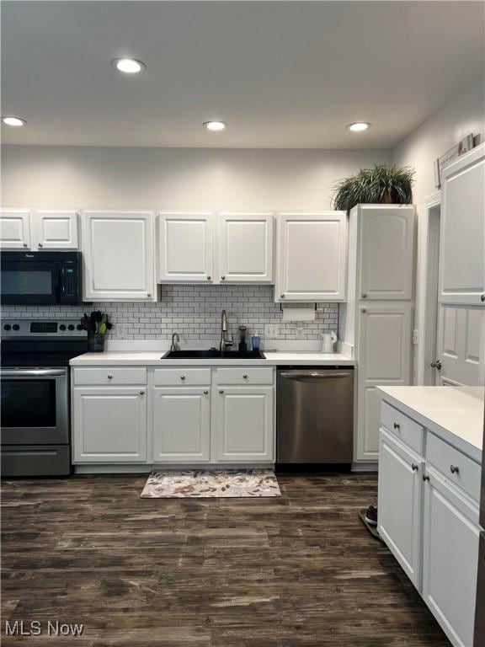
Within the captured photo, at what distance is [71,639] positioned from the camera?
1847 millimetres

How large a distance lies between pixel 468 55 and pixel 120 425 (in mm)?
3312

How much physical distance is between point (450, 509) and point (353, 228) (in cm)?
239

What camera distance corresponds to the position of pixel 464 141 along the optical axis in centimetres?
269

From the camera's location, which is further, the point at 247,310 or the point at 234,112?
the point at 247,310

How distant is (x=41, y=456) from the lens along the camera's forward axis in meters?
3.46

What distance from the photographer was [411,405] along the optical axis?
206cm

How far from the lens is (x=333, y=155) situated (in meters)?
3.95

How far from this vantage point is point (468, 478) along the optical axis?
156 cm

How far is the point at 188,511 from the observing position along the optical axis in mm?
2938

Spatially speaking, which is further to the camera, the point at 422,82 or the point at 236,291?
the point at 236,291

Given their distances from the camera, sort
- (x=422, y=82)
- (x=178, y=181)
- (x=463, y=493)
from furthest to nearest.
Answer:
(x=178, y=181)
(x=422, y=82)
(x=463, y=493)

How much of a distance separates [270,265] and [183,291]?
850 mm

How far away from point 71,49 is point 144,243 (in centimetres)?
154

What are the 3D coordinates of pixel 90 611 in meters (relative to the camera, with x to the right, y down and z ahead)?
(-0.69, 1.30, 2.01)

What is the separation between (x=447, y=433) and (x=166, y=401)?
229cm

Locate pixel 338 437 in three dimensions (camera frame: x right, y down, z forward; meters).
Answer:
(0.77, 0.91, 3.54)

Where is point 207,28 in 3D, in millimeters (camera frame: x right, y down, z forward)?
(-168, -1422, 2143)

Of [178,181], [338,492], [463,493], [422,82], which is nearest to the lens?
[463,493]

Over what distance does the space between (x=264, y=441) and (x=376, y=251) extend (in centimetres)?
174

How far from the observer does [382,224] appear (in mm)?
3439

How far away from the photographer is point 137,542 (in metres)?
2.57

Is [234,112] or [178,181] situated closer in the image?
[234,112]
